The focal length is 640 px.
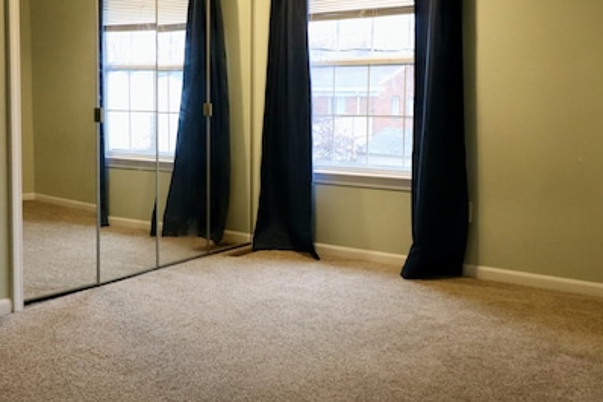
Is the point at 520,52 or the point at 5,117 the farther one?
the point at 520,52

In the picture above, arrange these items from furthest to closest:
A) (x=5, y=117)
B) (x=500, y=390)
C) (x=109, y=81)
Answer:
(x=109, y=81) → (x=5, y=117) → (x=500, y=390)

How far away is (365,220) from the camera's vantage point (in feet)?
14.3

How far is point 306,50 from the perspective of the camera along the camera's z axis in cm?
433

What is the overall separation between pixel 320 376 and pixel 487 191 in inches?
75.3

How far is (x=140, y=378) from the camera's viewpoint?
2.45m

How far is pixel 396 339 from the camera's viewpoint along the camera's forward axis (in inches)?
115

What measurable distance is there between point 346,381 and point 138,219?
78.2 inches

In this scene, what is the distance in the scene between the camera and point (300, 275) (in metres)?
3.97

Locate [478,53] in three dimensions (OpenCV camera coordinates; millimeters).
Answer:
(1074, -894, 3843)

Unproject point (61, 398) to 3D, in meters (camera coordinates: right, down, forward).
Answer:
(-0.85, 0.69, 2.29)

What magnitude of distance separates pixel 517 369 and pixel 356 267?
1683 millimetres

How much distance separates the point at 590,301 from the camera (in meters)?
3.53

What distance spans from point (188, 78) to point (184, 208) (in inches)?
34.4

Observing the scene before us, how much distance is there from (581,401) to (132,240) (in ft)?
8.63

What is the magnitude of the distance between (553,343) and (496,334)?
0.82 ft

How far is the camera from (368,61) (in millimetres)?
4249

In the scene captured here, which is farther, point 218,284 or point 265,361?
point 218,284

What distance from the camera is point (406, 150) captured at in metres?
4.21

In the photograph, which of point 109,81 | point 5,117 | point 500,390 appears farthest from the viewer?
point 109,81

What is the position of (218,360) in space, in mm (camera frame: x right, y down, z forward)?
(-335, 644, 2627)

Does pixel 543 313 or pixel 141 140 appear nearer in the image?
pixel 543 313

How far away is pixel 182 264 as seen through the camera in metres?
4.20
